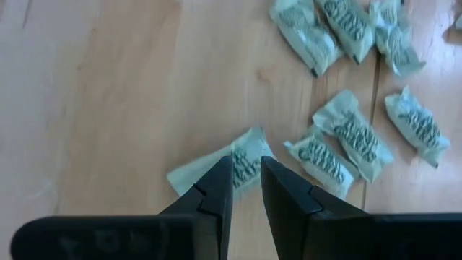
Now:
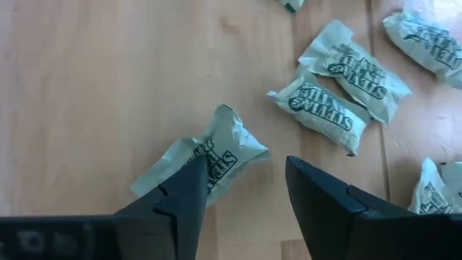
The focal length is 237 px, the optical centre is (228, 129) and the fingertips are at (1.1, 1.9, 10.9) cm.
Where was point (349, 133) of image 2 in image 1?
[340, 186]
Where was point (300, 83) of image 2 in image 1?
[311, 140]
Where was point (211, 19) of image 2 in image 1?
[249, 69]
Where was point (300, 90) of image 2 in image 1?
[309, 144]
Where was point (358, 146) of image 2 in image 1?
[344, 197]
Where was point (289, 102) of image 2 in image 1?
[299, 152]
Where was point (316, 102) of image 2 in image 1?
[320, 157]
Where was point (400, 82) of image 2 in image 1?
[387, 151]
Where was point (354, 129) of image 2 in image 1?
[345, 183]
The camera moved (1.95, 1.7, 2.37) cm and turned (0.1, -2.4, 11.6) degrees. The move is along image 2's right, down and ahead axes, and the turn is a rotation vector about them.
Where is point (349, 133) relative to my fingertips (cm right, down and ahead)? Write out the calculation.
In image 1: (340, 186)
Lens distortion: small
Without the rotation = (340, 186) rotated by (-0.1, 2.4, -11.6) degrees = (362, 162)
Parallax in y = 162 − 133 = 29 px
Pixels from centre = 162 − 129 = 33 px
Depth = (focal length × move down − pixels from centre × move ahead) / parallax = (237 × 1.7 − 33 × 2.37) / 29 = (402.9 − 78.21) / 29 = 324.69 / 29 = 11.2 cm
Right of the camera = (x − centre x) × depth / focal length = (349 − 228) × 11.2 / 237 = 5.7 cm
Down from the camera = (y − centre y) × depth / focal length = (133 − 129) × 11.2 / 237 = 0.2 cm
From the fingertips = (right, down, depth) − fingertips = (5.7, 0.2, 11.2) − (1.1, 1.9, 10.9) = (4.6, -1.7, 0.3) cm
Between the fingers? maybe
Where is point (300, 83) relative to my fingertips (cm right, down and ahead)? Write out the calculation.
In image 1: (311, 140)
Lens distortion: small
Without the rotation = (311, 140) rotated by (-0.1, 2.4, -11.6) degrees = (323, 122)
Parallax in y = 122 − 83 = 39 px
Pixels from centre = 122 − 129 = -7 px
Depth = (focal length × move down − pixels from centre × move ahead) / parallax = (237 × 1.7 − (-7) × 2.37) / 39 = (402.9 − (-16.59)) / 39 = 419.49 / 39 = 10.8 cm
Right of the camera = (x − centre x) × depth / focal length = (300 − 228) × 10.8 / 237 = 3.3 cm
Down from the camera = (y − centre y) × depth / focal length = (83 − 129) × 10.8 / 237 = -2.1 cm
From the fingertips = (right, down, depth) − fingertips = (3.3, -2.1, 10.8) − (1.1, 1.9, 10.9) = (2.2, -4.0, -0.1) cm
Between the fingers? no
